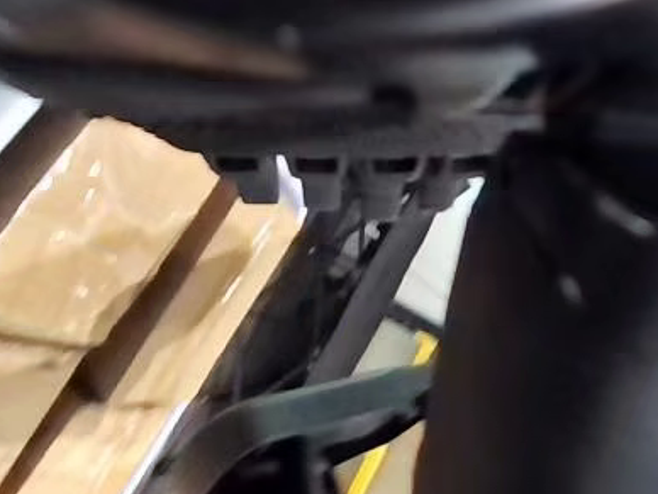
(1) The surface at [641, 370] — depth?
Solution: That's 0.04 metres.
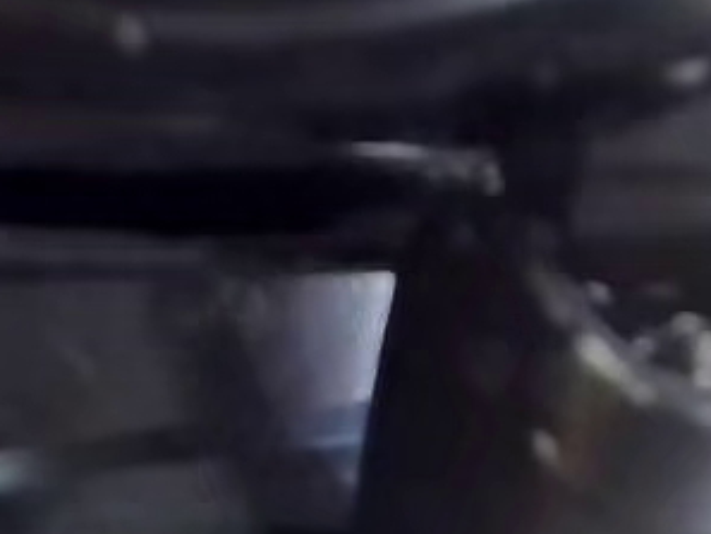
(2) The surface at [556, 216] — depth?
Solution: That's 0.06 metres.
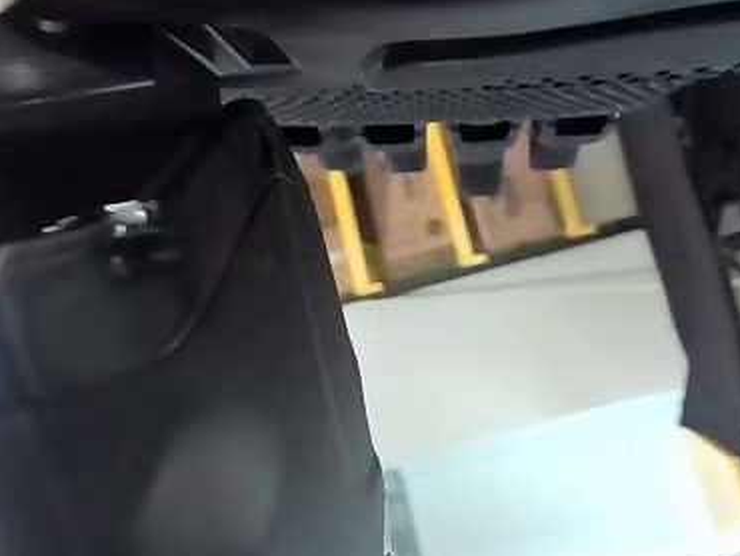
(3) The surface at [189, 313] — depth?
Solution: That's 0.06 metres.
